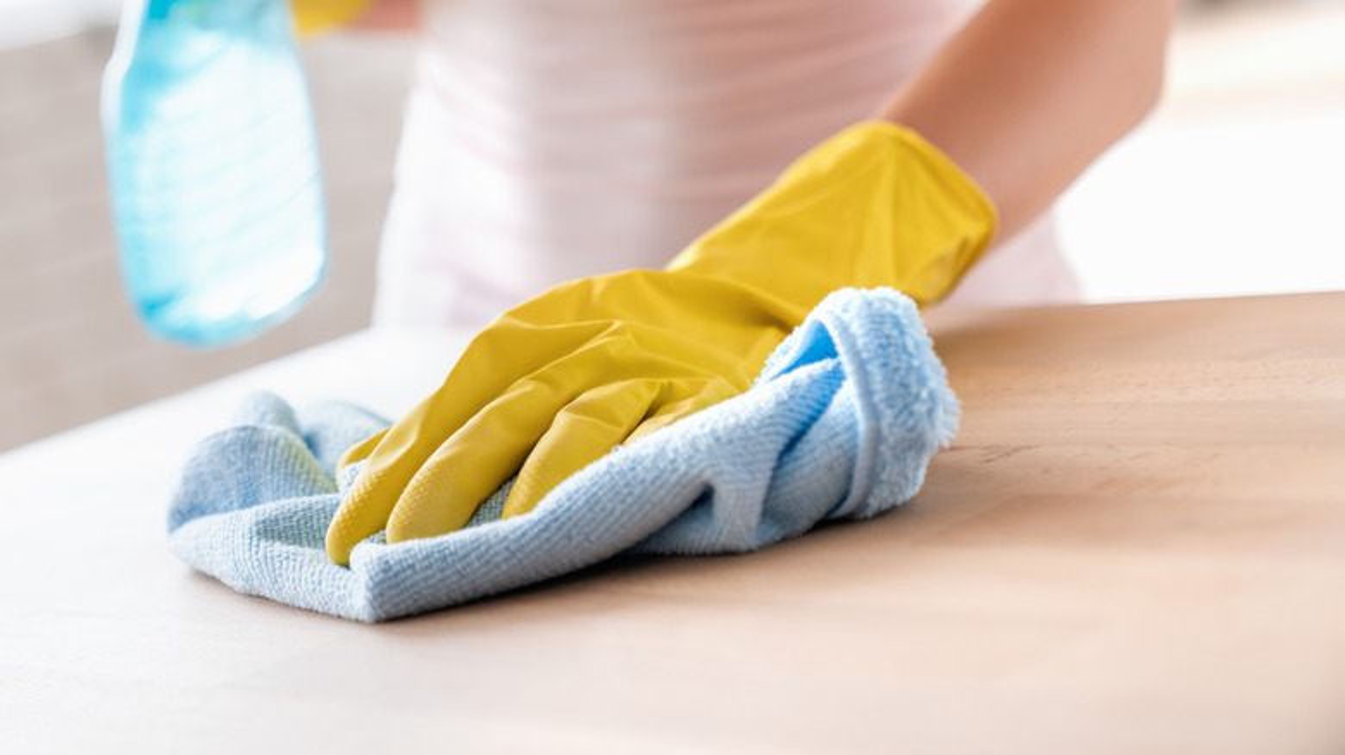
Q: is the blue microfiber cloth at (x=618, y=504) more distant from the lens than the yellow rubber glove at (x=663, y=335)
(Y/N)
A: N
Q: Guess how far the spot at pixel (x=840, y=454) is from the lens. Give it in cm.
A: around 68.5 cm
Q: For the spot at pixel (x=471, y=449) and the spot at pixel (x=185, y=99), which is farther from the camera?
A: the spot at pixel (x=185, y=99)
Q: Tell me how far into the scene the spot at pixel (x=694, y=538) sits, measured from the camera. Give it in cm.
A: around 70.0 cm
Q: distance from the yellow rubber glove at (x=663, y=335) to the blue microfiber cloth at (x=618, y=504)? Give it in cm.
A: around 14.2 cm
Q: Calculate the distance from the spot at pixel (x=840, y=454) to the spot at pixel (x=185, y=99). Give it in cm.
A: around 49.4 cm
